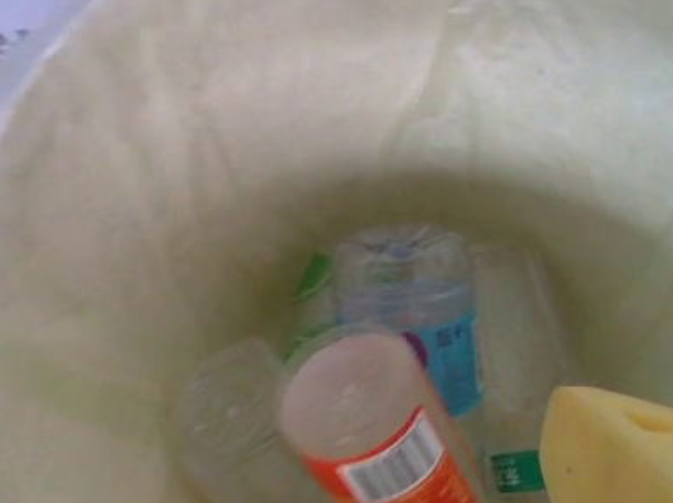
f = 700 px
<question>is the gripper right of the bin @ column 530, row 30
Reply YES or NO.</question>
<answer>NO</answer>
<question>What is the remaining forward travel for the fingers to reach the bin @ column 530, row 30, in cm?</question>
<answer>Approx. 19.9 cm</answer>
